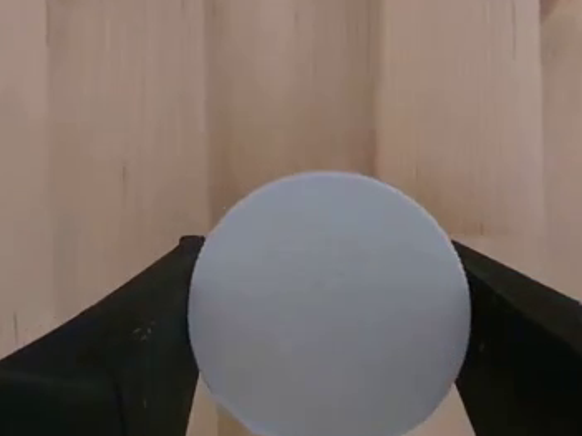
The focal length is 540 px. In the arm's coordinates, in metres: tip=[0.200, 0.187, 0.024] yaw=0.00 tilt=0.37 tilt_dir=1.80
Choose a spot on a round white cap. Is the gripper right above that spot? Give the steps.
Round white cap: at (327, 310)
Where the gripper would land: (327, 256)
Offset right in the image ≈ 0.000 m
Offset up in the image ≈ -0.005 m
Image right, in the arm's axes = (cos(yaw), sin(yaw)) = (cos(0.00), sin(0.00)) = (1.000, 0.000)
Image up, in the arm's axes = (-sin(yaw), cos(yaw)) = (0.000, 1.000)
Move = offset right × image right + offset up × image up = 0.000 × (1.000, 0.000) + (-0.005) × (0.000, 1.000) = (0.000, -0.005) m
New position = tip + move = (0.200, 0.187) + (0.000, -0.005) = (0.200, 0.182) m
Distance to move = √(0.000² + (-0.005)²) = 0.005 m
Lined up (within 0.02 m)? 0.005 < 0.02, so yes
